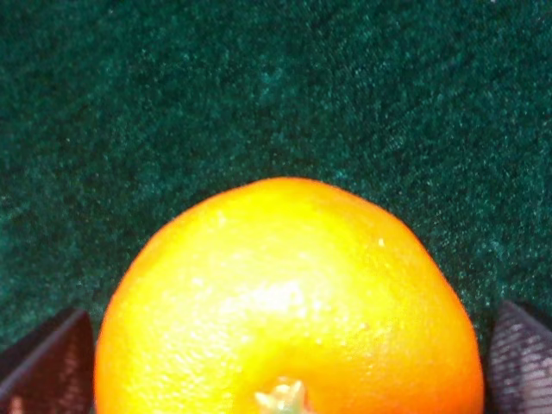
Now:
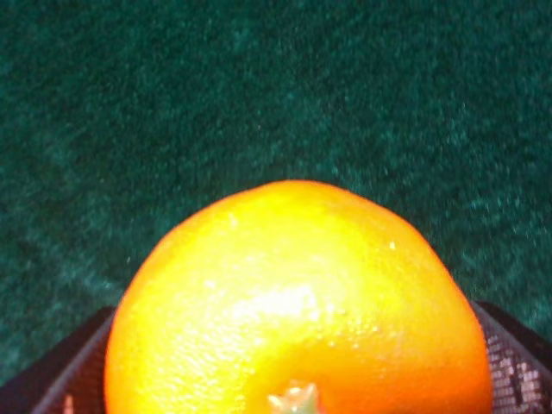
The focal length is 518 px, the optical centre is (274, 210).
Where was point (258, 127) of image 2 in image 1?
hidden
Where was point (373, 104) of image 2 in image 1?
[474, 198]
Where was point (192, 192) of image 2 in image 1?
hidden
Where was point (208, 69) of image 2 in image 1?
[219, 129]
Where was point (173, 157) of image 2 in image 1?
hidden
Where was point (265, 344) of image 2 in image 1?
moved
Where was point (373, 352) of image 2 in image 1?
moved
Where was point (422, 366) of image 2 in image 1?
moved
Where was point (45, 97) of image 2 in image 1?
out of view
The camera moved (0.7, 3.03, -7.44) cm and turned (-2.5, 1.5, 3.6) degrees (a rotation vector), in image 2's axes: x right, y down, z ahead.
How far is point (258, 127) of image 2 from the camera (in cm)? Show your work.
Same point in image 1: hidden, so can't triangulate
Estimated depth ~ 21.0 cm
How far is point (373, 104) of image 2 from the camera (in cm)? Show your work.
Same point in image 1: (474, 198)
Lens distortion: small
Without the rotation = (474, 198) rotated by (2.5, -1.5, -3.6) degrees = (457, 164)
Shift in x = 457 - 373 = 84 px
Pixels from centre = 457 - 274 = 183 px
Depth = (focal length * move right - pixels from centre * move ahead) / shift = (518 * 0.7 - 183 * (-7.44)) / 84 = (362.6 - (-1361.52)) / 84 = 1724.12 / 84 = 20.5 cm
